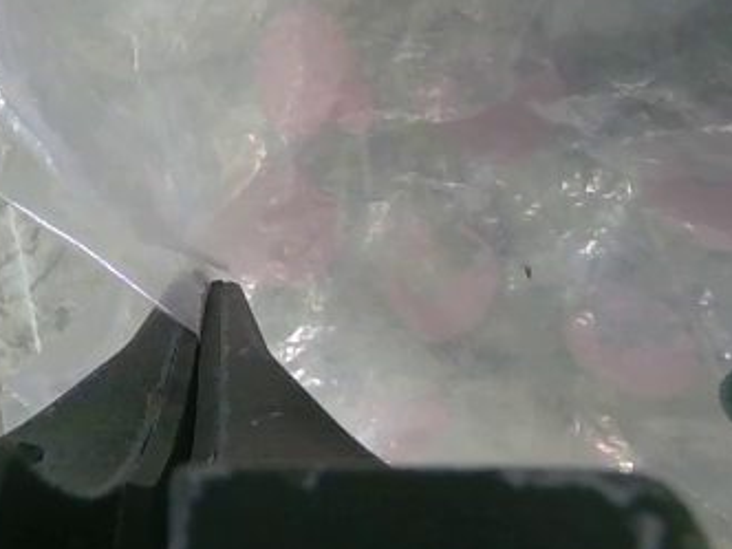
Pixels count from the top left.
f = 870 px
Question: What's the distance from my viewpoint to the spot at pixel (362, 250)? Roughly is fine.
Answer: 0.20 m.

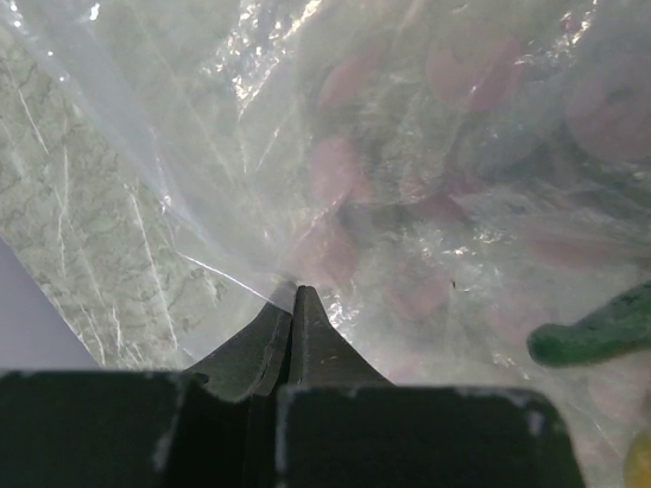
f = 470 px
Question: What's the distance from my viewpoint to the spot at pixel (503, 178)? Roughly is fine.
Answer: 0.15 m.

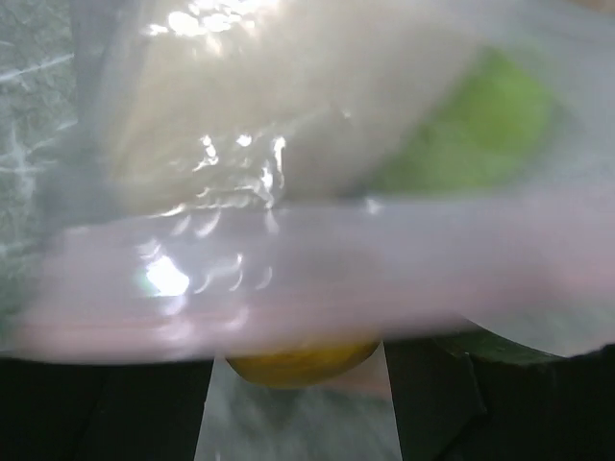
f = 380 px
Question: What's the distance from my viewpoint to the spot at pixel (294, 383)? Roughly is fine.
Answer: 0.12 m.

